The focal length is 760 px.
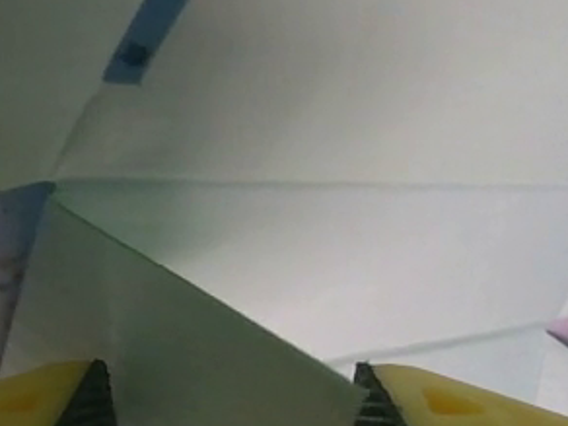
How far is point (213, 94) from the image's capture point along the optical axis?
10.6 cm

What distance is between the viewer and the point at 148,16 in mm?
92

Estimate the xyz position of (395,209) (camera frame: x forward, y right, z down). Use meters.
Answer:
(0.144, 0.021, -0.001)

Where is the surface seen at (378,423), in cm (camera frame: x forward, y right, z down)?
(8.4, 1.0, 2.2)

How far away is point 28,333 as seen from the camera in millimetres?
103

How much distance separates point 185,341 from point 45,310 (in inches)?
0.86

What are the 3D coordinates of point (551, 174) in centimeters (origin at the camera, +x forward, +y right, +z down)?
(16.8, 5.7, -0.9)

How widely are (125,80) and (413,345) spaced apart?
97 millimetres

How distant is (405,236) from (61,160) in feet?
0.24

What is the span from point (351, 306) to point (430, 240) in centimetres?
2.1

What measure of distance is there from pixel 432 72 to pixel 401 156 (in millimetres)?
17

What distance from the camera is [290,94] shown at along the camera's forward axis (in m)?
0.11

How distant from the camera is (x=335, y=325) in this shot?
149 mm

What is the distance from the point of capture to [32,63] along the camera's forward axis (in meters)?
0.09

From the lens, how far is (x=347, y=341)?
153mm

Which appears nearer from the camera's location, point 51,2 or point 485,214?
point 51,2

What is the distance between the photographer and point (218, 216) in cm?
12.0

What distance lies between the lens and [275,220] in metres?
0.13

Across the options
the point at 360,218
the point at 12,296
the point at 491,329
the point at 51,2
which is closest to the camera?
the point at 51,2

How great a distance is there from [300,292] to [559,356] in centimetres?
10.2

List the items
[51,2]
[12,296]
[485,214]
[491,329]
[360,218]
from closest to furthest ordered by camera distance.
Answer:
[51,2] → [12,296] → [360,218] → [485,214] → [491,329]

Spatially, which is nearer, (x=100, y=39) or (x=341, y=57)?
(x=100, y=39)

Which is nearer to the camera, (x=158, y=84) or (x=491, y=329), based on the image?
(x=158, y=84)
